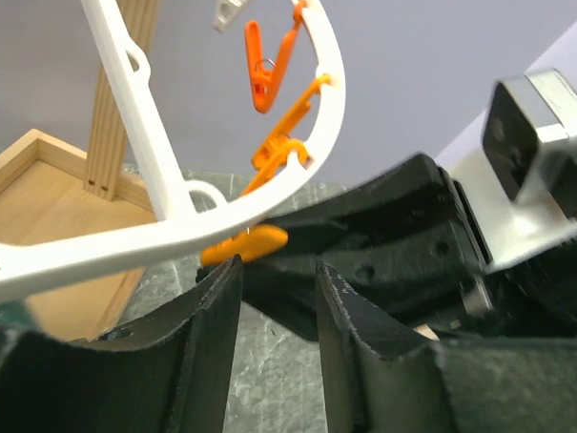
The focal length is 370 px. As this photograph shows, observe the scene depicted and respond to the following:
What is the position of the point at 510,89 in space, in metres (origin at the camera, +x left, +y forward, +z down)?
(-0.089, 0.148, -0.051)

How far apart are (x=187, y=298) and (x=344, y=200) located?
0.107 m

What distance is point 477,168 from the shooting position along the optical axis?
179 mm

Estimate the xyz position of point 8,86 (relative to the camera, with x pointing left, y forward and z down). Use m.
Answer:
(0.377, 0.504, -0.175)

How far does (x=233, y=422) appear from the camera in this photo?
486mm

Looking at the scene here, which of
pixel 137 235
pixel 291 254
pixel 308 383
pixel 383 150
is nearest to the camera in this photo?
pixel 137 235

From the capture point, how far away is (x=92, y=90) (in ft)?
1.769

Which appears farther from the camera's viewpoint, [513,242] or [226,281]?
[513,242]

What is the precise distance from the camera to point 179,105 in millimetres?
617

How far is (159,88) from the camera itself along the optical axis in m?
0.581

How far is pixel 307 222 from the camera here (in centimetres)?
18.2

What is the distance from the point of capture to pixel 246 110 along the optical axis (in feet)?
2.196

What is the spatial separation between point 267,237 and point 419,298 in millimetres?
74

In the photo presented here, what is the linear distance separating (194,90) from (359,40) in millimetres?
285

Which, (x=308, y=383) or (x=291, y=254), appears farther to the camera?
(x=308, y=383)

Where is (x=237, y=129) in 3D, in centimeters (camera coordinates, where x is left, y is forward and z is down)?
(9.4, 69.8, -16.2)

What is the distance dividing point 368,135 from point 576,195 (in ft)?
2.369

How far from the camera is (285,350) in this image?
0.587 meters

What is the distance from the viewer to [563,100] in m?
0.139

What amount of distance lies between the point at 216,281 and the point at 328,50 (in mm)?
147

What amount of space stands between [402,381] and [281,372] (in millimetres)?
565

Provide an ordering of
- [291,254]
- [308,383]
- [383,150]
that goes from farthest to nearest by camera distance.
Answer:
[383,150] → [308,383] → [291,254]

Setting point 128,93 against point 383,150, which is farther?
point 383,150
